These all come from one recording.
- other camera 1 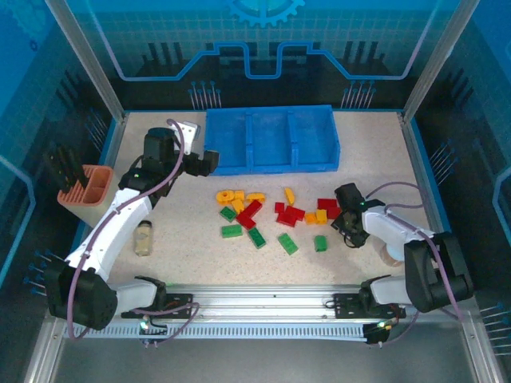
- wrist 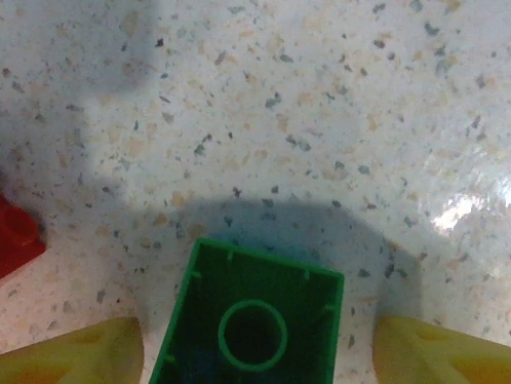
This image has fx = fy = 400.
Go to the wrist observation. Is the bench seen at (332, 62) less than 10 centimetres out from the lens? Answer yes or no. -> yes
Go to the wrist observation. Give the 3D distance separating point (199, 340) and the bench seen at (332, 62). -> around 6.7 centimetres
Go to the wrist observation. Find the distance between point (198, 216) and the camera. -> around 9.2 centimetres
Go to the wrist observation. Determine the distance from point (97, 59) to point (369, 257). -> around 7.4 centimetres
